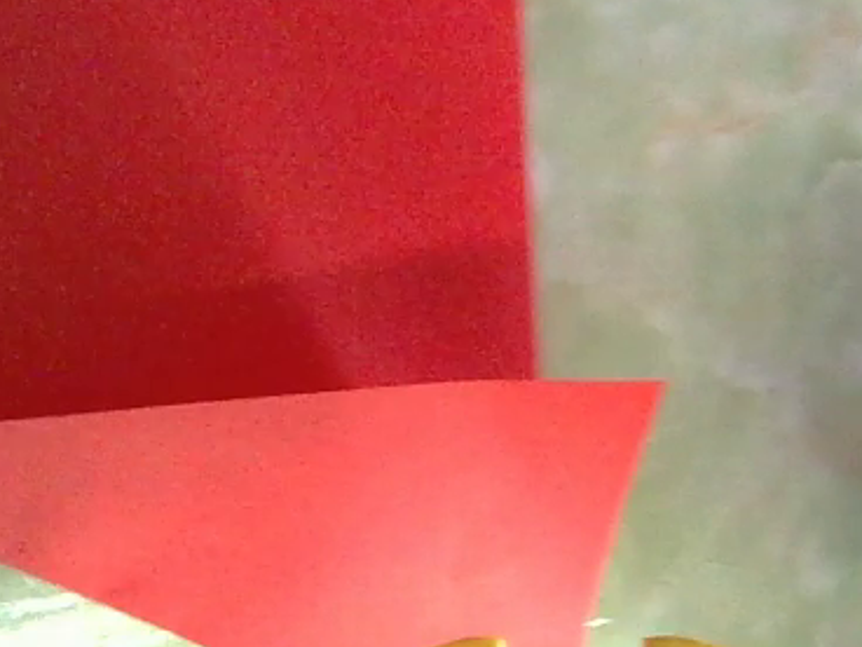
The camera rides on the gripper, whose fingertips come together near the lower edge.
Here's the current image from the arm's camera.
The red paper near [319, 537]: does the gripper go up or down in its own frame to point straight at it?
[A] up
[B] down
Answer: B
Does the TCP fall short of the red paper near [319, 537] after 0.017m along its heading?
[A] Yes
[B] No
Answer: A
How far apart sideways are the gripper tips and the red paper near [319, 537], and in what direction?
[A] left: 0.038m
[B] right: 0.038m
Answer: A
